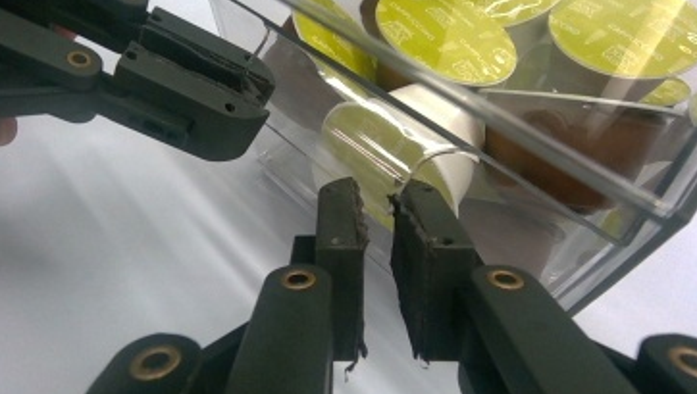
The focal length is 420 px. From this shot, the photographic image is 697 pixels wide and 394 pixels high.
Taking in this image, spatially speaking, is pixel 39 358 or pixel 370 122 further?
pixel 39 358

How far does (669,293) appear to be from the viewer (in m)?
0.184

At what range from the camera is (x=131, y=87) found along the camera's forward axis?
10.4cm

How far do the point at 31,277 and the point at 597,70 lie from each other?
24.5 centimetres

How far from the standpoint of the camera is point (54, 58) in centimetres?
9.3

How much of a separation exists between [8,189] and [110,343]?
0.116 meters

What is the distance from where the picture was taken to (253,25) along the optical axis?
138 mm

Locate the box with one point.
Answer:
[624, 197]

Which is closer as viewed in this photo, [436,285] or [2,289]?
[436,285]

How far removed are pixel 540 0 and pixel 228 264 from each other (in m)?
0.170

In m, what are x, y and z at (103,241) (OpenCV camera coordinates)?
(-0.120, 0.022, 0.201)

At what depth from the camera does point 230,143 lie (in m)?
0.120

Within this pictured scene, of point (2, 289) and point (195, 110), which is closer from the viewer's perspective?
point (195, 110)

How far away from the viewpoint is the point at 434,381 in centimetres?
16.4

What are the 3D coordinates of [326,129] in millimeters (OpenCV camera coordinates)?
(-7, -20, 126)

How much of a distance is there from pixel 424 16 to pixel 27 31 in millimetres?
113

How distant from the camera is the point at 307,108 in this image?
13.3 cm

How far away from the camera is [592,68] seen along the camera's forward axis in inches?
5.19
